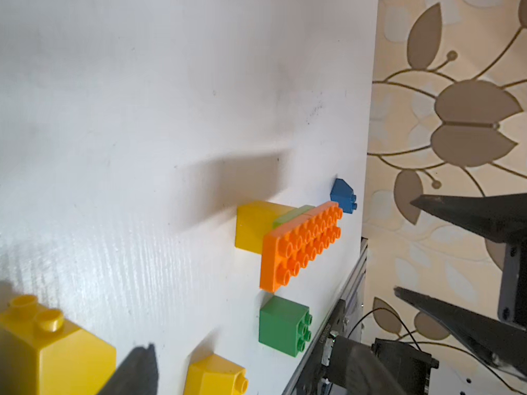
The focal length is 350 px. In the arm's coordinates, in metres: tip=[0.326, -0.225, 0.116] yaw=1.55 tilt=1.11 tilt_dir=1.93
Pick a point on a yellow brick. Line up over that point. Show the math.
Yellow brick: at (53, 363)
Spot straight below the gripper: (40, 286)
Offset right in the picture ≈ -0.016 m, after correcting for the viewing angle (in raw pixels, the point is right of the landing spot)
Offset up in the picture ≈ -0.012 m
Picture right, in the arm's axes = (cos(yaw), sin(yaw)) = (cos(1.55), sin(1.55)) = (0.021, 1.000)
Picture up, in the arm's axes = (-sin(yaw), cos(yaw)) = (-1.000, 0.021)
Move = offset right × picture right + offset up × picture up = -0.016 × (0.021, 1.000) + (-0.012) × (-1.000, 0.021) = (0.012, -0.016) m
New position = tip + move = (0.326, -0.225) + (0.012, -0.016) = (0.338, -0.241) m
Distance to move = √(0.012² + (-0.016)²) = 0.02000 m
Lined up to begin with (within 0.02 m)? 0.02000 ≥ 0.02, so no
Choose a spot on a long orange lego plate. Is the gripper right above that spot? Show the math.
Long orange lego plate: at (297, 241)
Spot straight below the gripper: (40, 286)
Offset right in the picture ≈ 0.121 m
Offset up in the picture ≈ -0.009 m, after correcting for the viewing angle (in raw pixels, the point is above the landing spot)
Picture right, in the arm's axes = (cos(yaw), sin(yaw)) = (cos(1.55), sin(1.55)) = (0.021, 1.000)
Picture up, in the arm's axes = (-sin(yaw), cos(yaw)) = (-1.000, 0.021)
Move = offset right × picture right + offset up × picture up = 0.121 × (0.021, 1.000) + (-0.009) × (-1.000, 0.021) = (0.012, 0.121) m
New position = tip + move = (0.326, -0.225) + (0.012, 0.121) = (0.338, -0.104) m
Distance to move = √(0.012² + 0.121²) = 0.122 m
Lined up (within 0.02 m)? 0.122 ≥ 0.02, so no
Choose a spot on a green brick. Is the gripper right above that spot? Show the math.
Green brick: at (283, 328)
Spot straight below the gripper: (40, 286)
Offset right in the picture ≈ 0.197 m
Offset up in the picture ≈ -0.115 m
Picture right, in the arm's axes = (cos(yaw), sin(yaw)) = (cos(1.55), sin(1.55)) = (0.021, 1.000)
Picture up, in the arm's axes = (-sin(yaw), cos(yaw)) = (-1.000, 0.021)
Move = offset right × picture right + offset up × picture up = 0.197 × (0.021, 1.000) + (-0.115) × (-1.000, 0.021) = (0.119, 0.195) m
New position = tip + move = (0.326, -0.225) + (0.119, 0.195) = (0.445, -0.030) m
Distance to move = √(0.119² + 0.195²) = 0.228 m
Lined up (within 0.02 m)? 0.228 ≥ 0.02, so no
